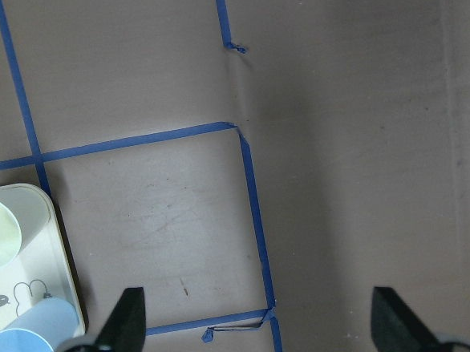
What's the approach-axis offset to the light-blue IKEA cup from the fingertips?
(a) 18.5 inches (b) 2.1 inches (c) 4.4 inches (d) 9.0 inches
(d) 9.0 inches
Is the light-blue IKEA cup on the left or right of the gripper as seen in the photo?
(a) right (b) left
(b) left
